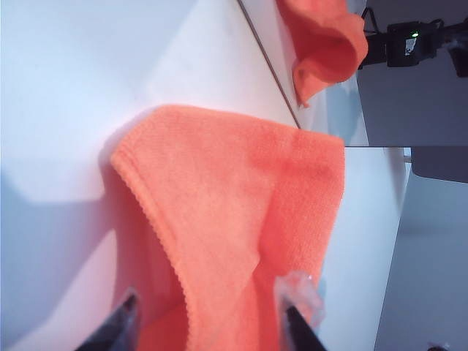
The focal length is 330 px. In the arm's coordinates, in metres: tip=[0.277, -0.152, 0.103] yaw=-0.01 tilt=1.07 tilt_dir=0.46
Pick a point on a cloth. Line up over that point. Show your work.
Cloth: pixel (327, 33)
Going straight down, the gripper lands at: (54, 256)
Offset right in the picture ≈ 0.224 m
Offset up in the picture ≈ 0.146 m
Picture right, in the arm's axes = (cos(yaw), sin(yaw)) = (cos(-0.01), sin(-0.01)) = (1.000, -0.010)
Picture up, in the arm's axes = (-sin(yaw), cos(yaw)) = (0.010, 1.000)
Move = offset right × picture right + offset up × picture up = 0.224 × (1.000, -0.010) + 0.146 × (0.010, 1.000) = (0.225, 0.144) m
New position = tip + move = (0.277, -0.152) + (0.225, 0.144) = (0.502, -0.008) m
Length of the move = √(0.225² + 0.144²) = 0.267 m
Lined up to begin with (within 0.02 m)? 0.267 ≥ 0.02, so no
